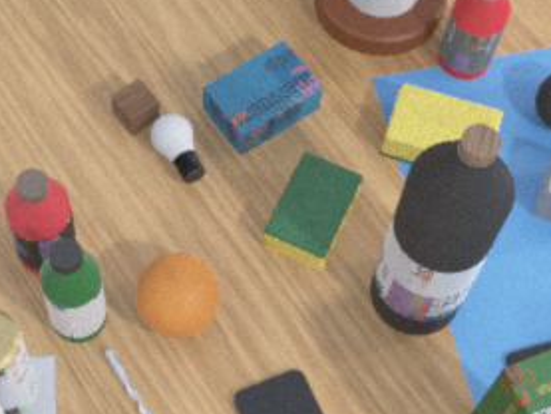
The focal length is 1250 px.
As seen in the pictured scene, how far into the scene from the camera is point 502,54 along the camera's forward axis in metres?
1.383

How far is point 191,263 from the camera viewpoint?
117.5 cm

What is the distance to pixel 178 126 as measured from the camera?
1.270 metres

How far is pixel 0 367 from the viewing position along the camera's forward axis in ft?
3.130

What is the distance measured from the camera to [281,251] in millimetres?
1255

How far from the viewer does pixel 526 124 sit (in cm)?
134.6

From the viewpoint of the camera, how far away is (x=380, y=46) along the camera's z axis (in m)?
1.352

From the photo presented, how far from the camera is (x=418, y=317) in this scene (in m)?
1.190

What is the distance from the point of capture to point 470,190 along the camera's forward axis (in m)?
0.998
